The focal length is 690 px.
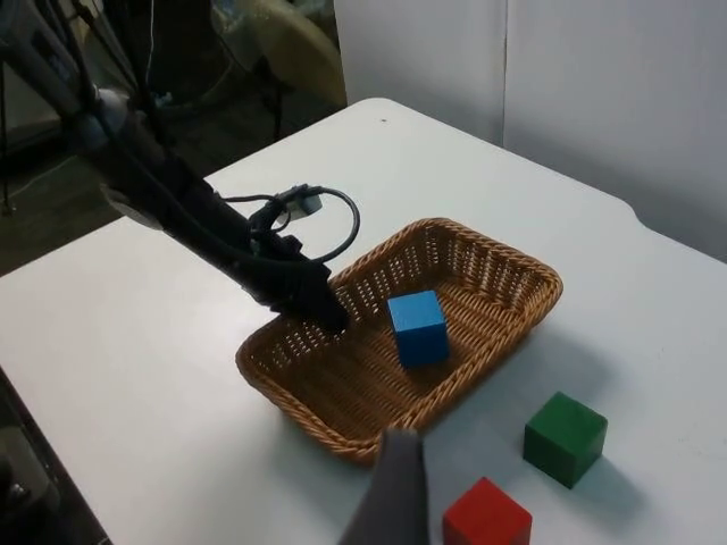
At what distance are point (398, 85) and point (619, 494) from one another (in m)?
0.858

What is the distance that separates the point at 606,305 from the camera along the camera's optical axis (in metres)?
0.763

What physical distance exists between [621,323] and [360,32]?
0.764 meters

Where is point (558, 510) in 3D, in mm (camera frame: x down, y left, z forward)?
(184, -165, 588)

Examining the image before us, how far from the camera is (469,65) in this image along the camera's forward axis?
107.4 centimetres

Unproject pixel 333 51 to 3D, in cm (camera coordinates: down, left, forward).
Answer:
(-69.6, 8.4, 200.7)

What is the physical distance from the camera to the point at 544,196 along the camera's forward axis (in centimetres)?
92.5

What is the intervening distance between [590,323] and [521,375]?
10.8 cm

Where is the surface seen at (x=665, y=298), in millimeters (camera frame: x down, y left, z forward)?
(6, -331, 764)

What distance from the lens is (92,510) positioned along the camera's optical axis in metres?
0.631

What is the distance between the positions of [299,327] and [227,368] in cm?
10.0

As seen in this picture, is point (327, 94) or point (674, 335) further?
point (327, 94)

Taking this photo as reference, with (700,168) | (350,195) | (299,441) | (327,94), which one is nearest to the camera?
(299,441)

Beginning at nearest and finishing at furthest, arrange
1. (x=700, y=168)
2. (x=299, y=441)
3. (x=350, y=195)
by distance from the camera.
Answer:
(x=299, y=441) → (x=700, y=168) → (x=350, y=195)

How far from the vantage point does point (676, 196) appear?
2.941 feet

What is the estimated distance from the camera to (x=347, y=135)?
1100 mm

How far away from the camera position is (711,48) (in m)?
0.761

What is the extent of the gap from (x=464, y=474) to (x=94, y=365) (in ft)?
1.384

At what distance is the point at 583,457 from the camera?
0.584m

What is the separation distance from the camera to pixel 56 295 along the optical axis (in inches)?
34.20

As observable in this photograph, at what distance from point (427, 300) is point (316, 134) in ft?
1.671

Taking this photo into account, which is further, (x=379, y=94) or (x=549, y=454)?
(x=379, y=94)
